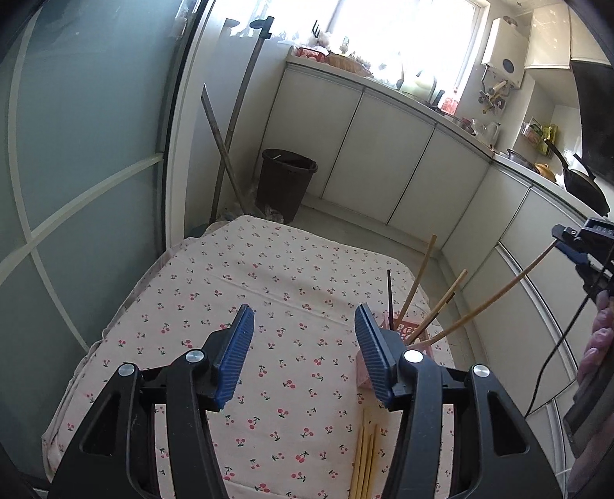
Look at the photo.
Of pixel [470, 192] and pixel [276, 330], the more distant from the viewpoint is pixel [470, 192].
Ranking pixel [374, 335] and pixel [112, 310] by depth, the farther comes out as pixel [112, 310].
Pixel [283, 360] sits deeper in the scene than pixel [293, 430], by 3.3 in.
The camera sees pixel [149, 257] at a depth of 16.0 in.
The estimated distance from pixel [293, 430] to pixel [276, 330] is 6.4 in.
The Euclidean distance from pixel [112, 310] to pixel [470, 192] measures 61.6 in.
